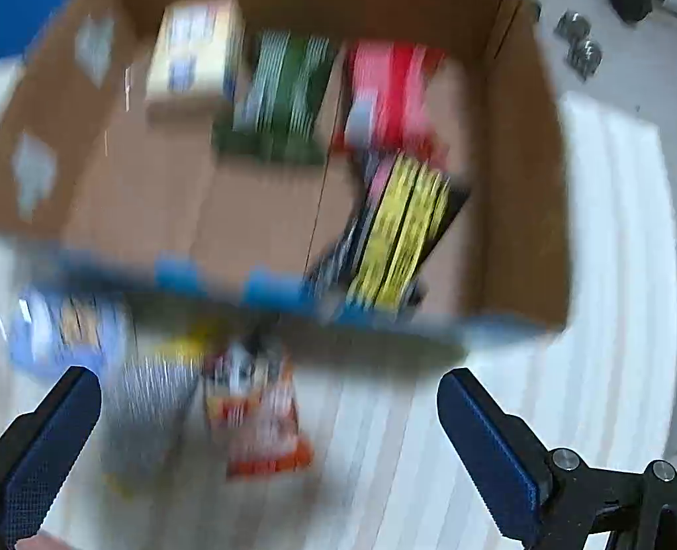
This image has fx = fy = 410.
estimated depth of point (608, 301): 270 millimeters
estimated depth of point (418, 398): 254 millimeters
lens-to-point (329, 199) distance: 273 millimeters
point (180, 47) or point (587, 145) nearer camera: point (180, 47)
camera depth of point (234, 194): 273 millimeters
